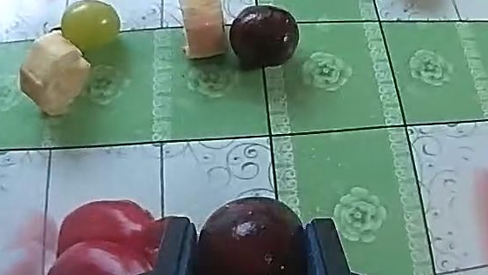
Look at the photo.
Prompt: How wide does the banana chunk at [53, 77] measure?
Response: 2.9 cm

